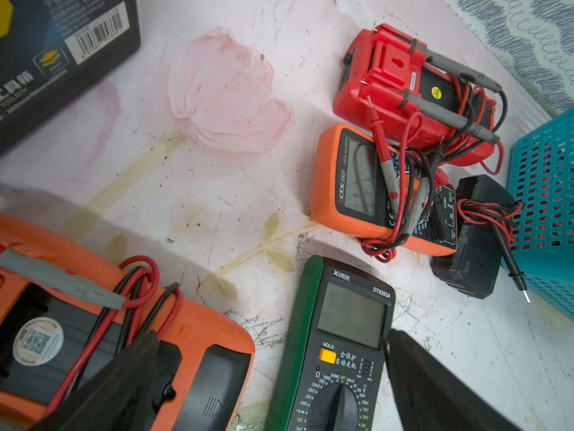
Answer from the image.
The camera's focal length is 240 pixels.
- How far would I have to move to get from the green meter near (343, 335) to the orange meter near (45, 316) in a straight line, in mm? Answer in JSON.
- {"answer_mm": 188}
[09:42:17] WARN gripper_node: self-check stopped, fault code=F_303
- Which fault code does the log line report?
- Fault code F_303
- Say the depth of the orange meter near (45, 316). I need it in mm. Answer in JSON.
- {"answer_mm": 112}
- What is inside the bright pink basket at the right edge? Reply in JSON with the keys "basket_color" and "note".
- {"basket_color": "teal blue", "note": "The basket at the right edge is teal blue, not pink, and its contents can't be seen."}
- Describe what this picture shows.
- Several multimeters, some with red and black test leads, lie on a worn table with a floral pattern, along with a dark box and part of a plastic basket.
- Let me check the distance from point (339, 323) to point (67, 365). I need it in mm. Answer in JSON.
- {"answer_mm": 171}
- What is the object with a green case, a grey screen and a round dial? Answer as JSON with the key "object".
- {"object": "digital multimeter"}
